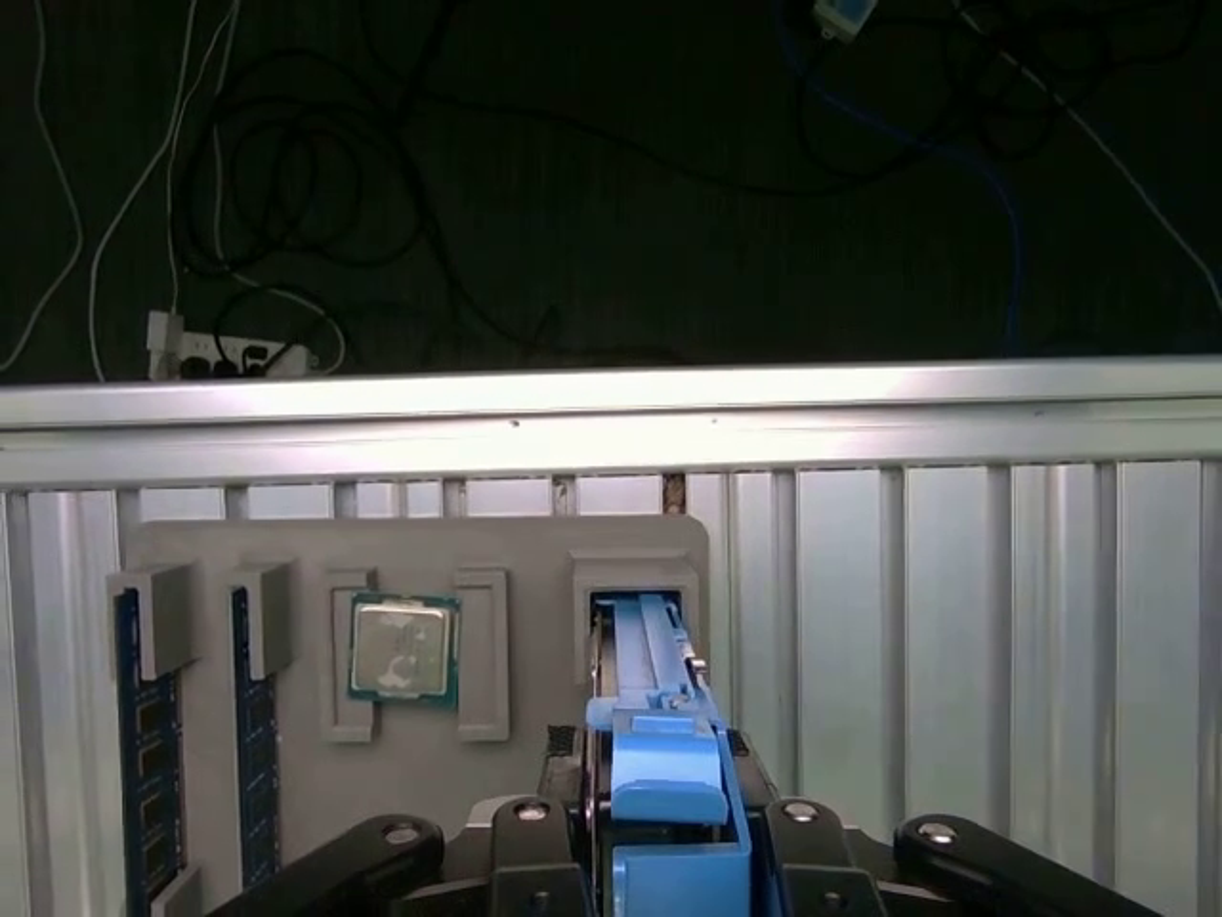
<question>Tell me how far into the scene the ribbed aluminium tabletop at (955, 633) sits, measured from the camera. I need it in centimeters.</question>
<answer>about 28.0 cm</answer>
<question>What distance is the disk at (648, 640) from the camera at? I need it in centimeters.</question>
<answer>about 19.5 cm</answer>
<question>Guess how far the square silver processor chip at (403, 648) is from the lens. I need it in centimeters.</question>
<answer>about 25.5 cm</answer>
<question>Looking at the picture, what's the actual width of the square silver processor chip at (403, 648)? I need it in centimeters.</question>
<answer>about 3.3 cm</answer>
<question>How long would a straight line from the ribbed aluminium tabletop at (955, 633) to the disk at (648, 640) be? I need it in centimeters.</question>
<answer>about 14.7 cm</answer>
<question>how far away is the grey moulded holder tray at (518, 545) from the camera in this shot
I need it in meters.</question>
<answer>about 0.267 m</answer>
